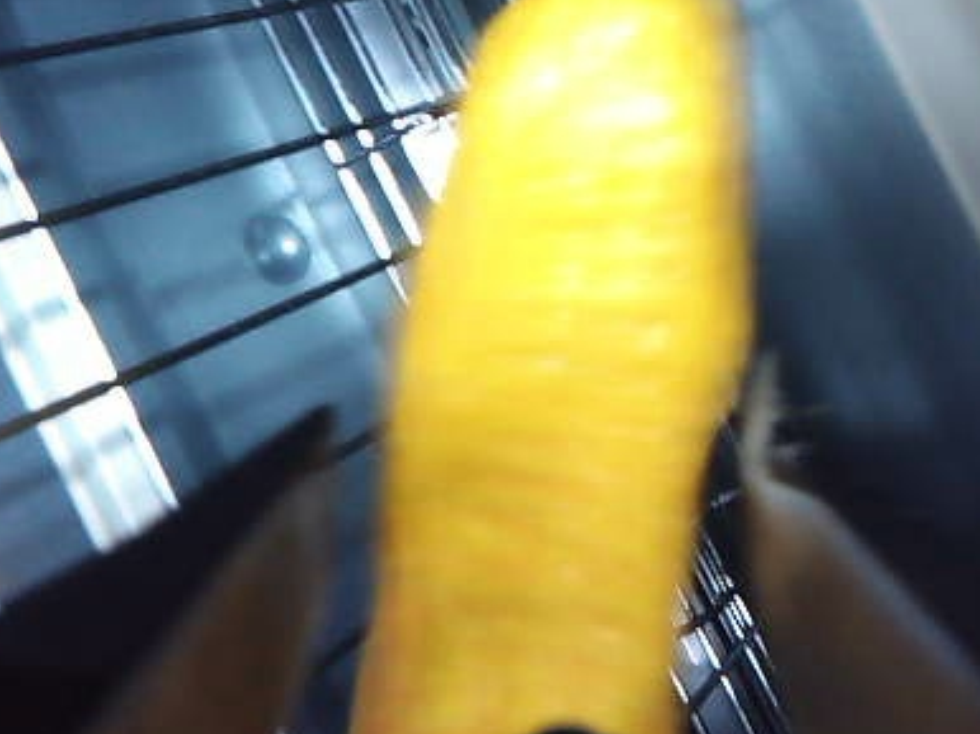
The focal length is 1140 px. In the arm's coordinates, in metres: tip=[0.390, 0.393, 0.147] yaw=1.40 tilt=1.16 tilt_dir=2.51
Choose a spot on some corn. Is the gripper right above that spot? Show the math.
Corn: at (567, 450)
Spot straight below the gripper: (547, 435)
Error right in the picture ≈ -0.010 m
Error up in the picture ≈ -0.008 m
Picture right, in the arm's axes = (cos(yaw), sin(yaw)) = (cos(1.40), sin(1.40)) = (0.170, 0.985)
Picture up, in the arm's axes = (-sin(yaw), cos(yaw)) = (-0.985, 0.170)
Move = error right × picture right + error up × picture up = -0.010 × (0.170, 0.985) + (-0.008) × (-0.985, 0.170) = (0.006, -0.011) m
New position = tip + move = (0.390, 0.393) + (0.006, -0.011) = (0.396, 0.382) m
Distance to move = √(0.006² + (-0.011)²) = 0.013 m
Lined up (within 0.02 m)? 0.013 < 0.02, so yes
